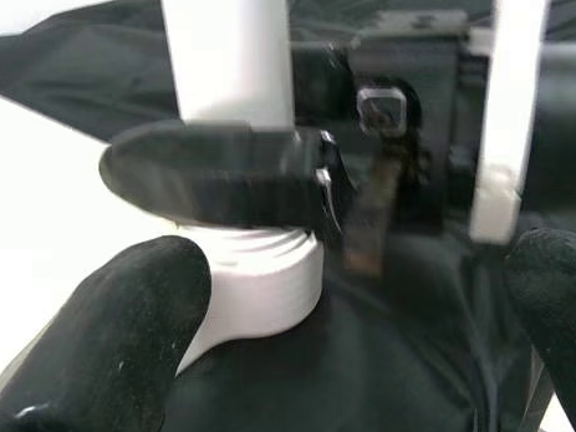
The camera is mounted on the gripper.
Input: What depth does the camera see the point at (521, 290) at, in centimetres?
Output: Approximately 9.1 cm.
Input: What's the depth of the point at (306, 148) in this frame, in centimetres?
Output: Approximately 11.8 cm.
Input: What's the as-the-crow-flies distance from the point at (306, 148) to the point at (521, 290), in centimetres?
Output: Approximately 5.7 cm.
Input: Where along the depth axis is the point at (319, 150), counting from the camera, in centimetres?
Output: Approximately 11.8 cm.
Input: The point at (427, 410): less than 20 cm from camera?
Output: Yes.
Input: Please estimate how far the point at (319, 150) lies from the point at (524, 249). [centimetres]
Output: Approximately 5.1 cm.
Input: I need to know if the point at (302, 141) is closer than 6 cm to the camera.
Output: No.
